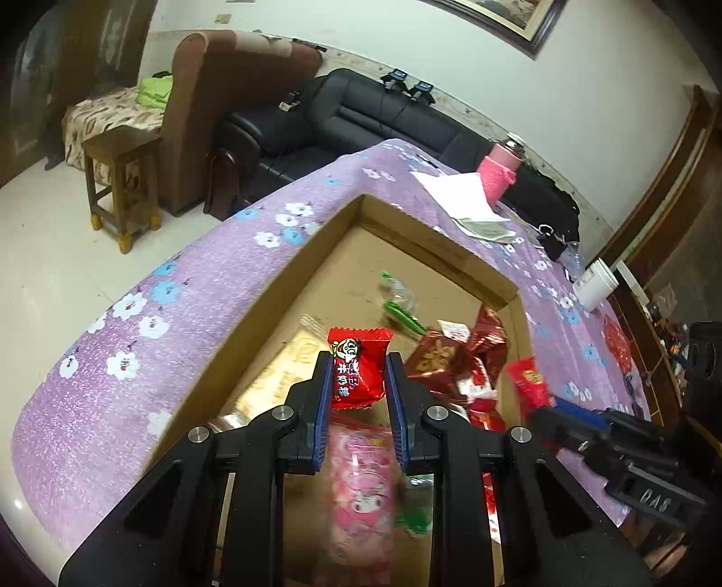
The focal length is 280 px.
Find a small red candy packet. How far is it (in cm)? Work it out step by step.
Pixel: (358, 366)
Edge pixels: (359, 408), (360, 329)
Size in the image = sqrt((360 - 359)^2 + (408 - 329)^2) = 79 px
Physical size: about 3.5 cm
Depth = focal length * physical size / size in the image = 280 * 3.5 / 79 = 12.4 cm
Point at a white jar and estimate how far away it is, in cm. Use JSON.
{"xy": [595, 284], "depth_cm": 46.0}
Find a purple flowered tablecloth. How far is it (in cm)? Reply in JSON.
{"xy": [135, 361], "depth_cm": 10.9}
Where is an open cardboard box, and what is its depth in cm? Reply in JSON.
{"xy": [289, 267], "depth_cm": 16.2}
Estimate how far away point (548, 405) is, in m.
0.127
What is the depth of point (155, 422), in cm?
9.6
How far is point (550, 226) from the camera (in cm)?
134.8
